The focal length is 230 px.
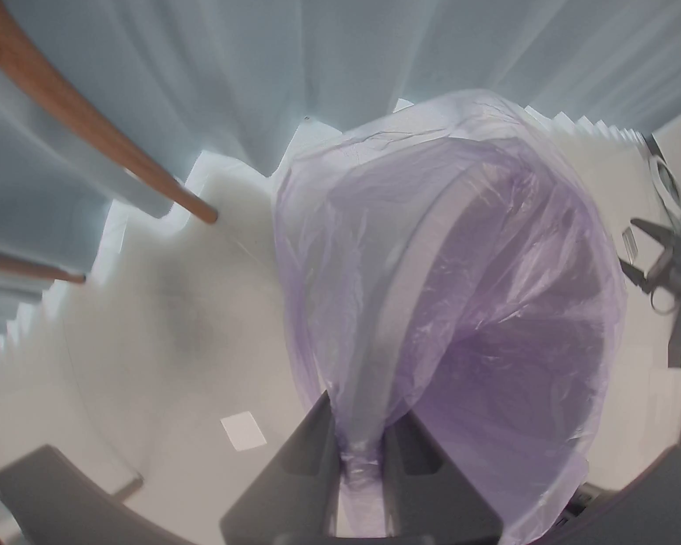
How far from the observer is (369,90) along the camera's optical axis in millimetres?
259

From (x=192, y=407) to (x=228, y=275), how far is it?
23.7 centimetres

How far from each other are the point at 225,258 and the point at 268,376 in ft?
0.663

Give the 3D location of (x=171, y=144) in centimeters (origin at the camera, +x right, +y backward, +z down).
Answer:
(-27.8, -29.1, -20.5)

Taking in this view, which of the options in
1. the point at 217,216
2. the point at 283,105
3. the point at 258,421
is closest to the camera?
the point at 283,105

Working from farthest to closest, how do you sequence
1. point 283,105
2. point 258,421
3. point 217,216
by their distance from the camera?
1. point 217,216
2. point 258,421
3. point 283,105

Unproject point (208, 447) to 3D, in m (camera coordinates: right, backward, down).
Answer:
(-0.234, -0.305, 0.302)

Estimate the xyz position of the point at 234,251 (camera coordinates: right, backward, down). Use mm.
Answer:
(-176, -360, -35)

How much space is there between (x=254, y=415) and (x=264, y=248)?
0.271m

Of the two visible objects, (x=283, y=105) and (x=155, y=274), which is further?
(x=155, y=274)

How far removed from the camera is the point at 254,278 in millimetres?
355

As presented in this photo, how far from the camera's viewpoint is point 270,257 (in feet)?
1.185

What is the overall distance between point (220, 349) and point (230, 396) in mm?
78

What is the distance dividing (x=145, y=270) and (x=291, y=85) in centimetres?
39.5

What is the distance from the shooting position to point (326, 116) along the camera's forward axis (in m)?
0.337

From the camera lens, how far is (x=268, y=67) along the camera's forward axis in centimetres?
19.7

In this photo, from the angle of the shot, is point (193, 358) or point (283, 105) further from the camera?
point (193, 358)

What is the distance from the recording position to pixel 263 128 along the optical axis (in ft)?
0.846

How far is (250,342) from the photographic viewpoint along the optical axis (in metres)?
0.339

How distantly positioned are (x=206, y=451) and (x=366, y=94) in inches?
24.55

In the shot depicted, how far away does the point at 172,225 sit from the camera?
1.182ft

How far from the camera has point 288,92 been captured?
0.266m
